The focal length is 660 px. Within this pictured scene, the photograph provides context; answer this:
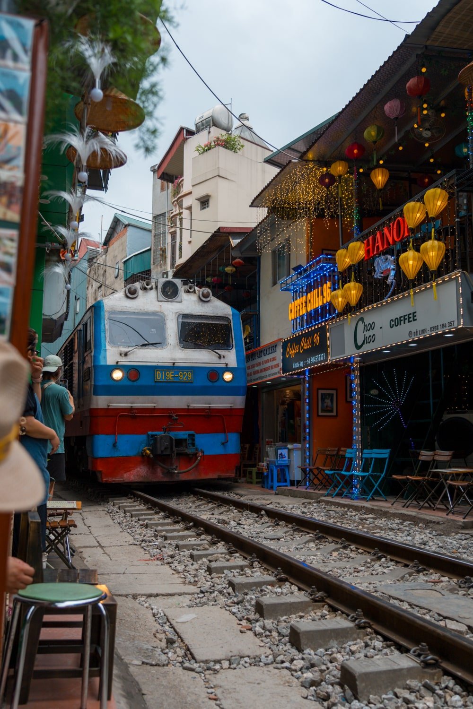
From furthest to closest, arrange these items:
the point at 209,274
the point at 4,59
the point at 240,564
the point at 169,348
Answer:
the point at 209,274 > the point at 169,348 > the point at 240,564 > the point at 4,59

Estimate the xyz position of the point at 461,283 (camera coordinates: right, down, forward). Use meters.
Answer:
(3.08, -0.98, 9.02)

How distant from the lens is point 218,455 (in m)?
12.2

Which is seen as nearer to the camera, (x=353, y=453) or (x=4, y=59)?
(x=4, y=59)

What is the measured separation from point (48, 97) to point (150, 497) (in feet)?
31.5

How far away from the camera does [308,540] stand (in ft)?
25.3

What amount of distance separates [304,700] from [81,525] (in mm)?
6571

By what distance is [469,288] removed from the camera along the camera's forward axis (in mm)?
9047

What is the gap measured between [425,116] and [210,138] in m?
20.9

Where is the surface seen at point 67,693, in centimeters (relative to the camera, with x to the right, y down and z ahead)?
(-76, 153, 298)

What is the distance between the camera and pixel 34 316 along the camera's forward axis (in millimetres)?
9992

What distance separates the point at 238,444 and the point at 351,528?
4.08 m

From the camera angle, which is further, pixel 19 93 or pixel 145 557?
pixel 145 557

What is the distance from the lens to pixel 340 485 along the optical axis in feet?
40.0

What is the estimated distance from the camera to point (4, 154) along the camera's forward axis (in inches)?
72.6

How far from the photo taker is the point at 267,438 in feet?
63.0

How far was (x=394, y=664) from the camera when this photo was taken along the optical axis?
135 inches

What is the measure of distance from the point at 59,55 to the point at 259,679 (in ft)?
10.6

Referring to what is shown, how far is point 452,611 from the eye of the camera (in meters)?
4.64

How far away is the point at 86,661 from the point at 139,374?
29.6 ft

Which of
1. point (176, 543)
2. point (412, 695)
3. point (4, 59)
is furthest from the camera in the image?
point (176, 543)

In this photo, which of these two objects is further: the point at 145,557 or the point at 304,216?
the point at 304,216

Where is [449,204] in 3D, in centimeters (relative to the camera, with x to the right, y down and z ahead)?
(338, -239, 1048)
